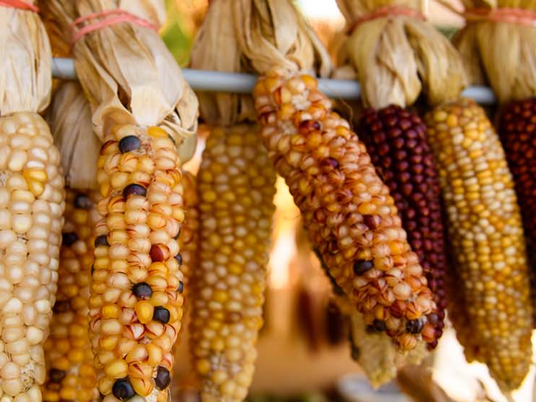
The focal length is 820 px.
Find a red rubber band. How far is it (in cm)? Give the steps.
Location: (105, 22)
Endpoints: (71, 26), (155, 24)
Size in pixels = √((155 - 71)² + (26 - 24)²) = 84 px
Real size ≈ 4.5 cm
Depth = focal length × real size / size in pixels = 820 × 4.5 / 84 = 43.9 cm
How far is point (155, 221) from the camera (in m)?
0.376
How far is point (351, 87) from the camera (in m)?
0.502
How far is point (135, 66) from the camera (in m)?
0.423
